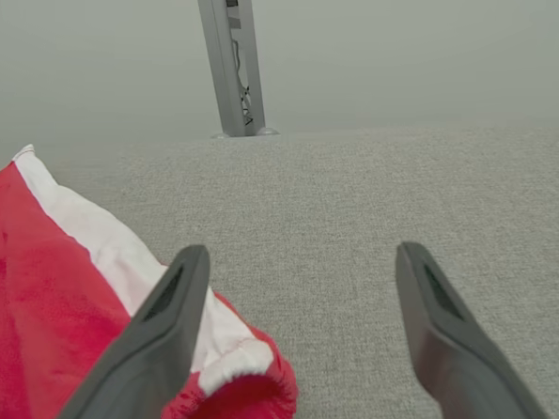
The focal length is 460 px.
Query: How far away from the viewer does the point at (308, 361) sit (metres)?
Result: From the lens, the point at (308, 361) is about 0.196 m away.
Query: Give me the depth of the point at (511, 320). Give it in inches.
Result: From the lens, the point at (511, 320) is about 8.1 in away.
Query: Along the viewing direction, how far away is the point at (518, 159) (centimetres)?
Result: The camera sees the point at (518, 159) at a depth of 33.9 cm.
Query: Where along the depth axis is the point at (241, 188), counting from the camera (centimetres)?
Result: From the viewpoint of this photo, the point at (241, 188) is 32.3 cm away.
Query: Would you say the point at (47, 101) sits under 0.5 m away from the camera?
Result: No
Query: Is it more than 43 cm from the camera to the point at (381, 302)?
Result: No
